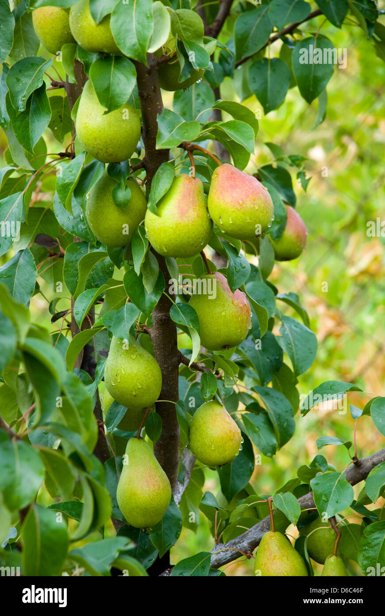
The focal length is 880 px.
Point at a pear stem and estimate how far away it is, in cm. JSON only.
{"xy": [337, 533], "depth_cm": 100.5}
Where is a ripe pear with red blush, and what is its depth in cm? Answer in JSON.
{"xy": [180, 220], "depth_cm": 86.4}
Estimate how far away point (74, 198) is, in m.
0.941
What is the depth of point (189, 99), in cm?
136.9
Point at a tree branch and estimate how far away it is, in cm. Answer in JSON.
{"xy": [165, 303], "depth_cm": 99.2}
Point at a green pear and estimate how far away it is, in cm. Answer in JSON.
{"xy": [142, 486], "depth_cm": 97.1}
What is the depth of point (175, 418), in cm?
106.3
